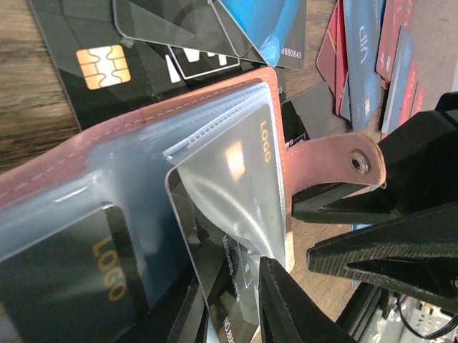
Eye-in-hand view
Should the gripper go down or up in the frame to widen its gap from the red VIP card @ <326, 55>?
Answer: down
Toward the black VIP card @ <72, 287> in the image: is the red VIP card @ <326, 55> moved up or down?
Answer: down
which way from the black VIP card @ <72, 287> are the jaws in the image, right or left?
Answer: right
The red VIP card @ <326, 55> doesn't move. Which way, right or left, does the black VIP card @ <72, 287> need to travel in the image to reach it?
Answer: right
